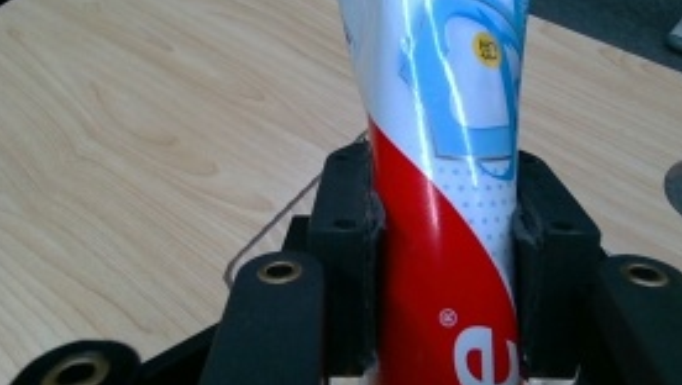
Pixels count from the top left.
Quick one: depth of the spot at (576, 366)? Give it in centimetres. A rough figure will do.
Approximately 8 centimetres.
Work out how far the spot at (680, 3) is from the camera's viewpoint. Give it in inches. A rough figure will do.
Roughly 50 inches.
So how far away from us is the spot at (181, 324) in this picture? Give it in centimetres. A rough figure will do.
30 centimetres, roughly.
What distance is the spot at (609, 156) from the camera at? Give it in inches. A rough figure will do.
Roughly 12 inches from the viewpoint.
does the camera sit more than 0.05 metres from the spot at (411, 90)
Yes
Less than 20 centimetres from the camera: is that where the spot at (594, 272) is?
Yes
